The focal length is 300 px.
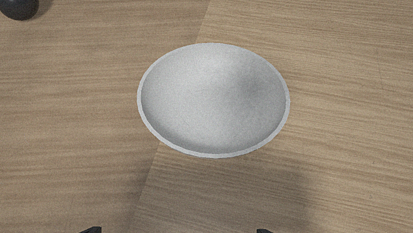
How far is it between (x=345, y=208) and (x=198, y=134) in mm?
111

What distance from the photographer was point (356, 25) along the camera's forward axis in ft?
1.078

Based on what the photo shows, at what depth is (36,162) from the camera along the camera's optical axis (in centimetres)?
21.8

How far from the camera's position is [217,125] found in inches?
9.41

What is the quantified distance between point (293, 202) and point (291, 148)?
4.3cm

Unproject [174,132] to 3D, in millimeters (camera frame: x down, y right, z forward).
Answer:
(12, -25, 230)

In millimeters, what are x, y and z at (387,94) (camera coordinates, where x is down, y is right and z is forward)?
(-20, 155, 270)

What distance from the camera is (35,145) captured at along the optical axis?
22.6 centimetres

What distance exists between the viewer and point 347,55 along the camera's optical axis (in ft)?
0.981

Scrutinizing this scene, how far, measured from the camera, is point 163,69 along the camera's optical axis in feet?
0.828

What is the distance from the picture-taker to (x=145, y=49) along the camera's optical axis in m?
0.298

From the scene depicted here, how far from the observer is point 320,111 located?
10.08 inches

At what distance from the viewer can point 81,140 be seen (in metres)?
0.230

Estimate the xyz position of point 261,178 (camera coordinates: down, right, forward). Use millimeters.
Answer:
(44, 38, 217)
